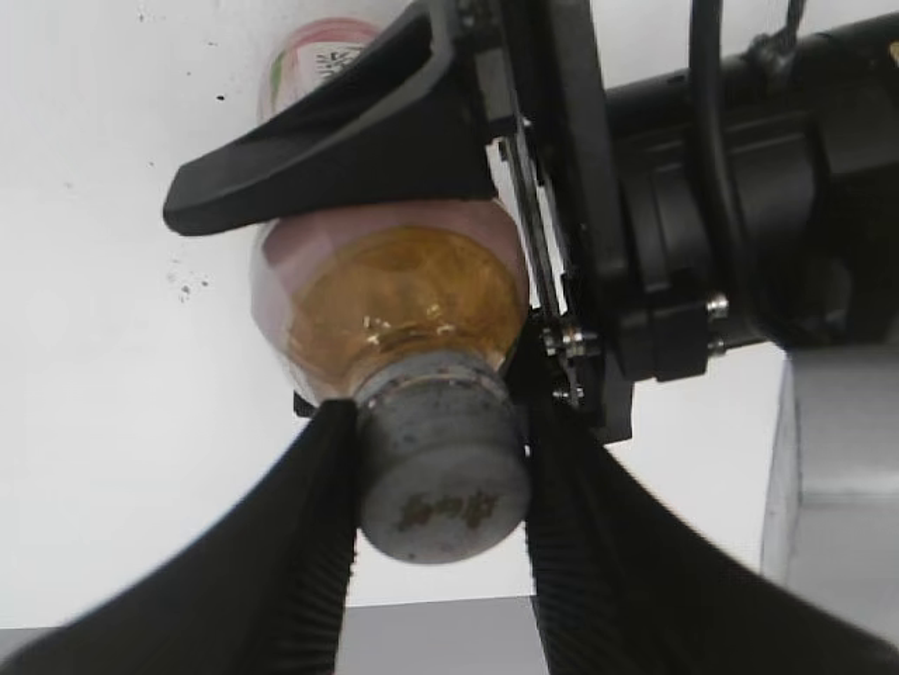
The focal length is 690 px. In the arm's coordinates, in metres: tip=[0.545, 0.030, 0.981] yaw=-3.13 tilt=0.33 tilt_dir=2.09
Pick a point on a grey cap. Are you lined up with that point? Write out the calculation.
Grey cap: at (437, 470)
Where the gripper would land: (446, 456)
Offset right in the image ≈ -0.003 m
Offset up in the image ≈ 0.010 m (measured in the arm's xy plane; from this camera angle, the point appears below the landing spot)
Image right, in the arm's axes = (cos(yaw), sin(yaw)) = (cos(-3.13), sin(-3.13)) = (-1.000, -0.012)
Image up, in the arm's axes = (-sin(yaw), cos(yaw)) = (0.012, -1.000)
Move = offset right · image right + offset up · image up = -0.003 · (-1.000, -0.012) + 0.010 · (0.012, -1.000) = (0.003, -0.010) m
Target = tip + move = (0.545, 0.030) + (0.003, -0.010) = (0.548, 0.020) m
Distance to move = √(0.003² + (-0.010)²) = 0.010 m
Lined up (within 0.02 m)? 0.010 < 0.02, so yes
